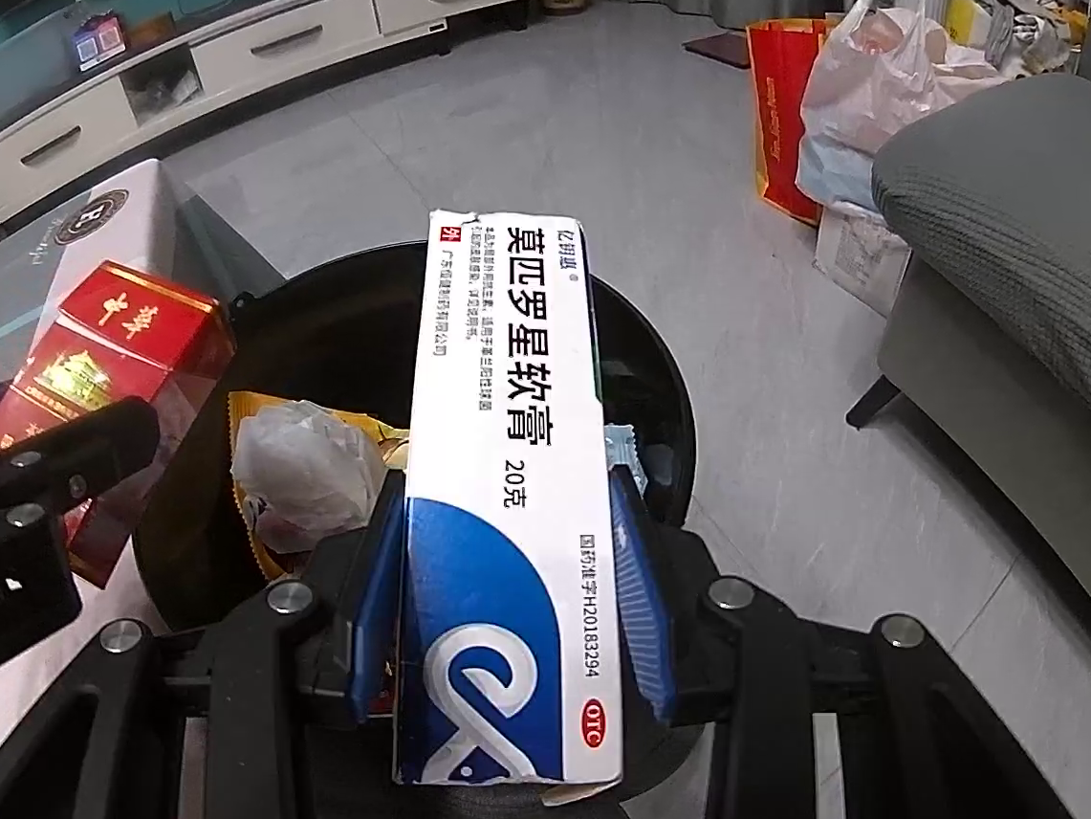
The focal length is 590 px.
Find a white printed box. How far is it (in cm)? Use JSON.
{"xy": [509, 609], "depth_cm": 9.7}
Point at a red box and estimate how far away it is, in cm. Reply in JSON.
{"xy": [131, 333], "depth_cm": 14.7}
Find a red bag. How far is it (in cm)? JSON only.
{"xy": [785, 48], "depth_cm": 80.9}
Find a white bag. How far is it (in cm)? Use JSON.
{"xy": [891, 65], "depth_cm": 56.3}
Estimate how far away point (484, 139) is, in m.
1.339
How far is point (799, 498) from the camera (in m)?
0.606
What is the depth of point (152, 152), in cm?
157.9
